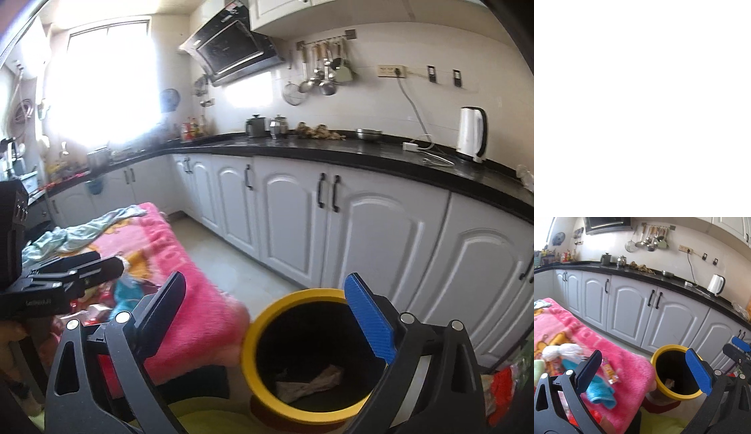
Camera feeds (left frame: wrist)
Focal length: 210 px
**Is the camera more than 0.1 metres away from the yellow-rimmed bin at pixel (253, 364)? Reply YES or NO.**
YES

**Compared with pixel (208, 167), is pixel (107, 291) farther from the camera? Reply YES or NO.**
NO

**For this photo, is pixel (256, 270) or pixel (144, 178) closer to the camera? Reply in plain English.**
Pixel (256, 270).

